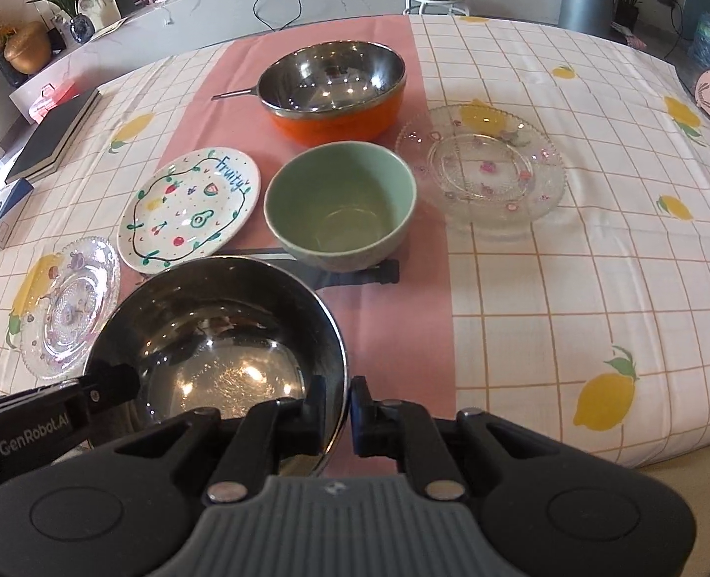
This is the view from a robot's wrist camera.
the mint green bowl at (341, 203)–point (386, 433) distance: 20.7 cm
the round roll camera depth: round roll not visible
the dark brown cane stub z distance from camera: not visible
